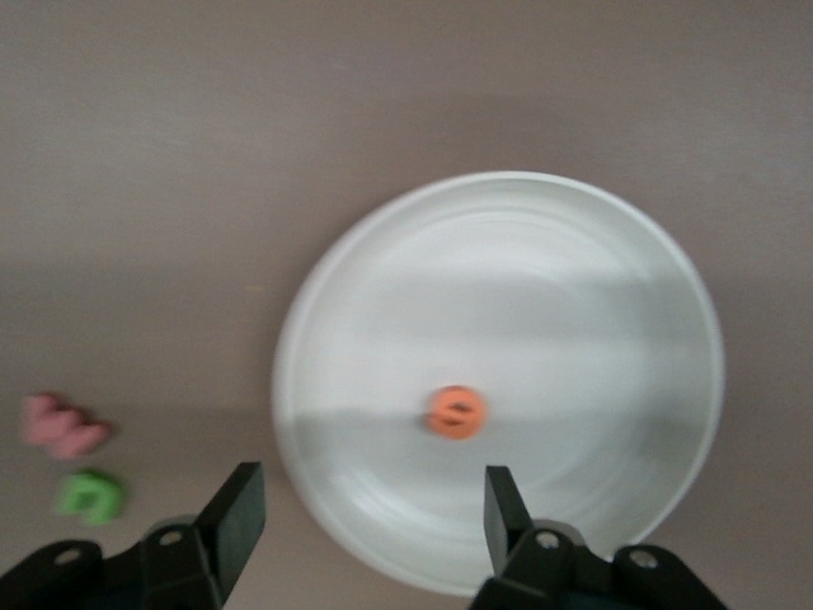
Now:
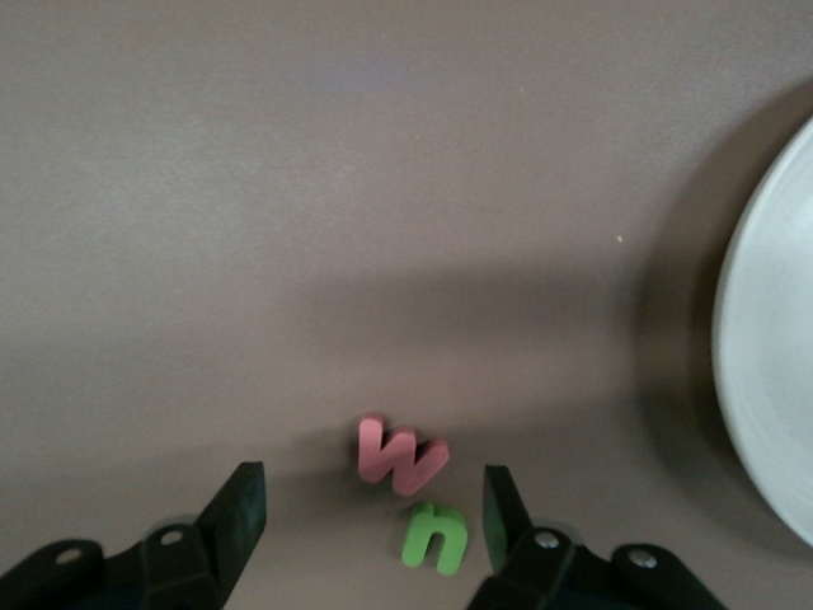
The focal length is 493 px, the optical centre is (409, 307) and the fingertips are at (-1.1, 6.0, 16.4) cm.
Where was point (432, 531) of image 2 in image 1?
[87, 490]
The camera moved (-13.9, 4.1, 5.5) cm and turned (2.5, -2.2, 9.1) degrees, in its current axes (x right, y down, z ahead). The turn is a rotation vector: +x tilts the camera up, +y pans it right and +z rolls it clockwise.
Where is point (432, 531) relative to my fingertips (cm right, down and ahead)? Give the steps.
In image 1: (87, 490)
Lens distortion: small
With the camera's turn undone = (87, 490) rotated by (-2.5, 2.2, -9.1) degrees = (142, 558)
Shift in x = 142 - 432 = -290 px
Pixels from centre = 142 - 409 = -267 px
Depth = (focal length * move right - pixels from centre * move ahead) / shift = (493 * (-13.9) - (-267) * 5.5) / (-290) = (-6852.7 - (-1468.5)) / (-290) = -5384.2 / (-290) = 18.6 cm
Right of the camera = (x - centre x) * depth / focal length = (432 - 409) * 18.6 / 493 = 0.9 cm
Down from the camera = (y - centre y) * depth / focal length = (531 - 307) * 18.6 / 493 = 8.5 cm
From the fingertips = (right, down, depth) - fingertips = (0.9, 8.5, 18.6) - (-1.1, 6.0, 16.4) = (2.0, 2.5, 2.2) cm
Between the fingers? no
